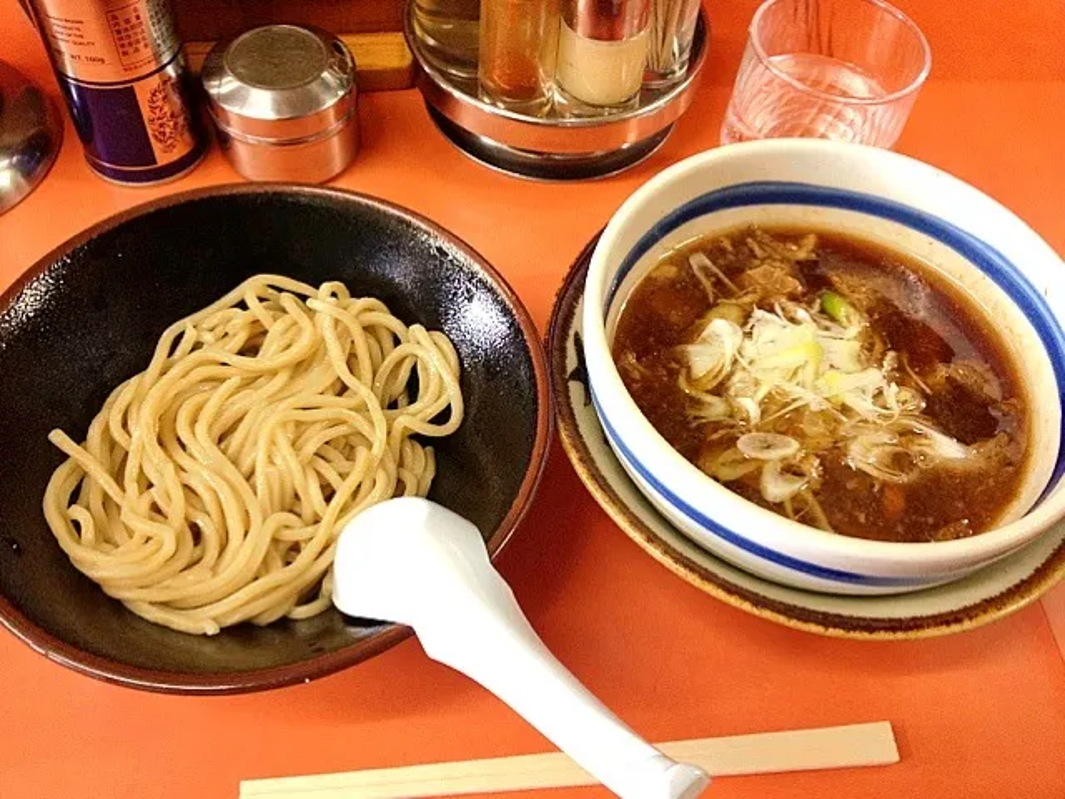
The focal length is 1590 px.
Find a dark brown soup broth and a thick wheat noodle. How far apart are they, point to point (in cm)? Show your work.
Dark brown soup broth: pixel (899, 322), depth ≈ 55.4 cm
Thick wheat noodle: pixel (250, 451), depth ≈ 57.0 cm
Difference across the image ≈ 23.4 cm
Depth difference = 57.0 - 55.4 = 1.6 cm
Distance = √(difference across the image² + depth difference²) = √(23.4² + 1.6²) = 23.5 cm
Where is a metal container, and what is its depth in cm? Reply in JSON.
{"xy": [283, 104], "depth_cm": 61.7}
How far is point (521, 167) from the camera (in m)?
0.67
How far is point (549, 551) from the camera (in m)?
0.56
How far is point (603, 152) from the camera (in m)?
0.65
